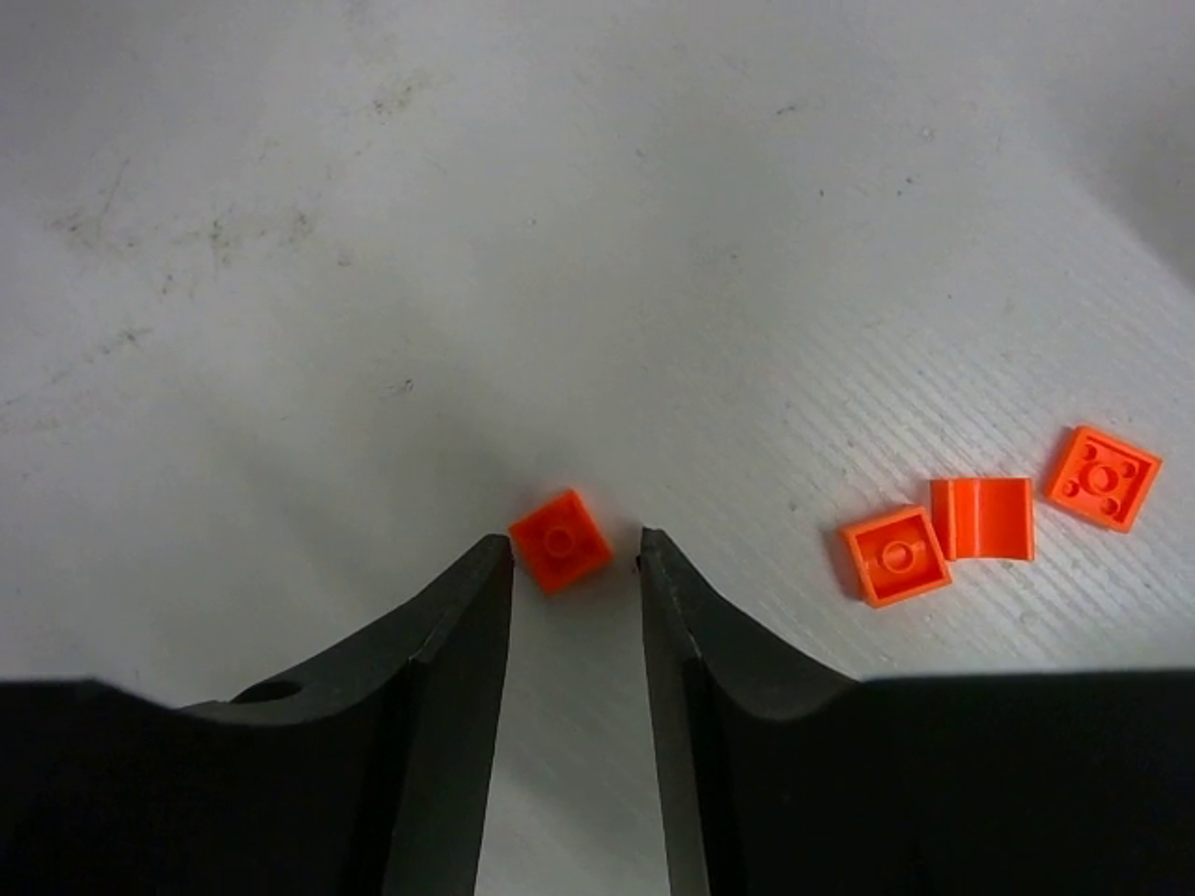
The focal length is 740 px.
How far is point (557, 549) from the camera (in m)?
0.152
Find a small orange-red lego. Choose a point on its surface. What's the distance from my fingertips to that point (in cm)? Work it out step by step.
Where the fingertips would meet: pixel (575, 549), depth ≈ 14.9 cm
Small orange-red lego: pixel (1102, 480), depth ≈ 14.2 cm
Forward = object depth − fingertip depth = 14.2 − 14.9 = -0.7 cm
Right of the fingertips ≈ 10.3 cm
Down from the fingertips ≈ -1.4 cm
Total distance = √(forward² + right² + down²) = √((-0.7)² + 10.3² + (-1.4)²) = 10.4 cm
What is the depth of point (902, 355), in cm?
14.8
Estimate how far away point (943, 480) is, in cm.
14.2
